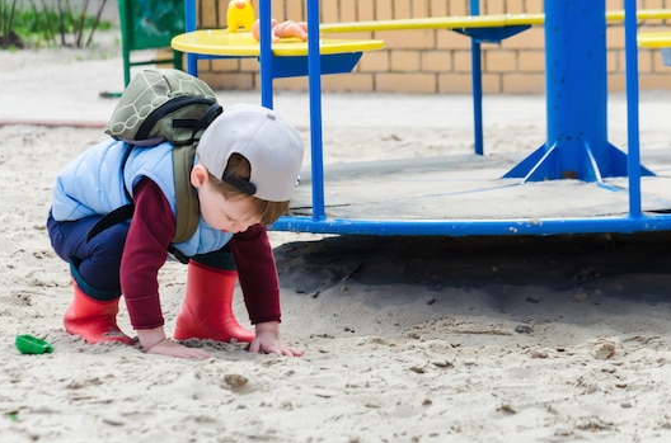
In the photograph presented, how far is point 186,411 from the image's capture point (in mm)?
5307

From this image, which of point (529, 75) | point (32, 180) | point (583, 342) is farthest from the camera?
point (529, 75)

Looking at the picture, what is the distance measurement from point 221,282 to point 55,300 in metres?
1.40

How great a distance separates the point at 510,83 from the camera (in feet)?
60.4

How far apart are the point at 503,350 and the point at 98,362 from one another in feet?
4.49

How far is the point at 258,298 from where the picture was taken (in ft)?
22.4

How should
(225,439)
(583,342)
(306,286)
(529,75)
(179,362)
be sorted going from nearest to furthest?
(225,439), (179,362), (583,342), (306,286), (529,75)

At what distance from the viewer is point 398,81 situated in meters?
18.8

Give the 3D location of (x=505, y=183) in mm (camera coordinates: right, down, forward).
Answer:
(620, -139, 9673)

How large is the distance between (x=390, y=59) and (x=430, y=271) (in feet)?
32.3

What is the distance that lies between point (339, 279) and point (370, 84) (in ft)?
33.5

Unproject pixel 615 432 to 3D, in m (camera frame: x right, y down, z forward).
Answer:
(0.57, 0.43, 5.39)

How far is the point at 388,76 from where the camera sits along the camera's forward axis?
61.6 feet

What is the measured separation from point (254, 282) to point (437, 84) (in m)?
11.8

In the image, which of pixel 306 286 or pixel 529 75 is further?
pixel 529 75

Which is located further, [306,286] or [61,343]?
[306,286]

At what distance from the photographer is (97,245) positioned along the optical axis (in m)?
6.66

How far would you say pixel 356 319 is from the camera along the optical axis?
7991 millimetres

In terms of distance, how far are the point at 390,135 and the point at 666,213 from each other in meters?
7.07

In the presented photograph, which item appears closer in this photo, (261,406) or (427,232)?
(261,406)

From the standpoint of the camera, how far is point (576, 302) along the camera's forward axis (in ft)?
26.6

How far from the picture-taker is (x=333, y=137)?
14736 millimetres

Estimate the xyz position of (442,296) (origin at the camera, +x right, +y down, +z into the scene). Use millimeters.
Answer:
(337, 235, 8297)
